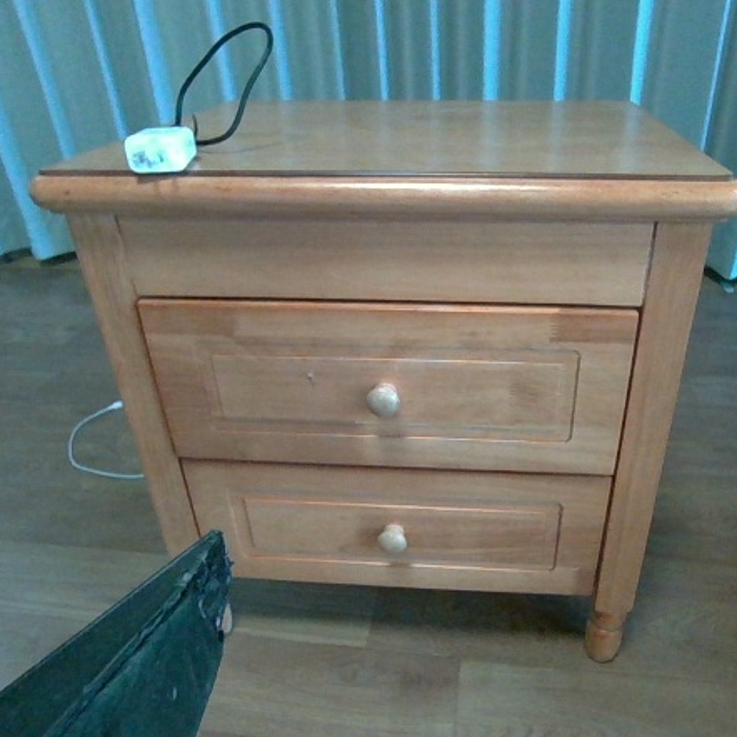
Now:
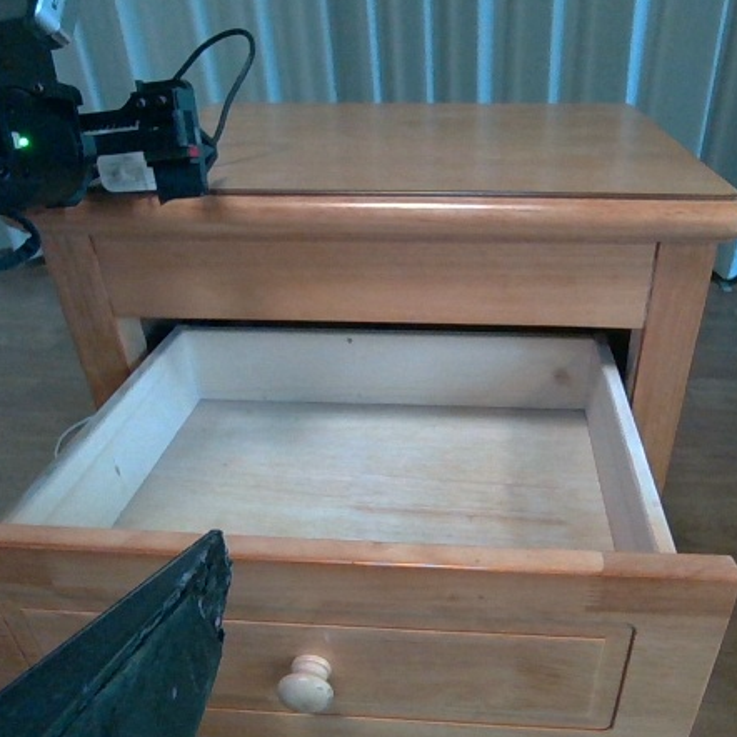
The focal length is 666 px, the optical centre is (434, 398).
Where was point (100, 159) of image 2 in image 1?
[128, 140]
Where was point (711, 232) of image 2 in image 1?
[705, 211]
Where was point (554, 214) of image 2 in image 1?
[556, 194]
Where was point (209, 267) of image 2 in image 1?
[228, 247]
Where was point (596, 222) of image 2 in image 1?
[596, 202]
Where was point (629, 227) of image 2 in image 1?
[628, 207]
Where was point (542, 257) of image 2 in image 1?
[545, 237]
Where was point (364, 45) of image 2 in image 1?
[372, 50]
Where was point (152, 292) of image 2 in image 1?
[173, 271]
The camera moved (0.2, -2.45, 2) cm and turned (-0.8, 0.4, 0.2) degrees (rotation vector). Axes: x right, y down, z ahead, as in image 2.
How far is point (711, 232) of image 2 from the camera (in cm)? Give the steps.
In image 1: (705, 211)
Lens distortion: small
Without the rotation = (705, 211) rotated by (0.8, -0.4, -0.2) degrees = (700, 201)
Shift in y = 201 − 232 = -31 px
Pixels from centre = 201 − 398 = -197 px
Depth = (focal length × move down − pixels from centre × move ahead) ÷ shift = (666 × (-2.45) − (-197) × 2) ÷ (-31) = (-1631.7 − (-394)) ÷ (-31) = -1237.7 ÷ (-31) = 39.9 cm
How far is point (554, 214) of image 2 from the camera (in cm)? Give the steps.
In image 1: (556, 194)
Lens distortion: small
Without the rotation = (556, 194) rotated by (0.8, -0.4, -0.2) degrees = (551, 184)
Shift in y = 184 − 214 = -30 px
Pixels from centre = 184 − 398 = -214 px
Depth = (focal length × move down − pixels from centre × move ahead) ÷ shift = (666 × (-2.45) − (-214) × 2) ÷ (-30) = (-1631.7 − (-428)) ÷ (-30) = -1203.7 ÷ (-30) = 40.1 cm
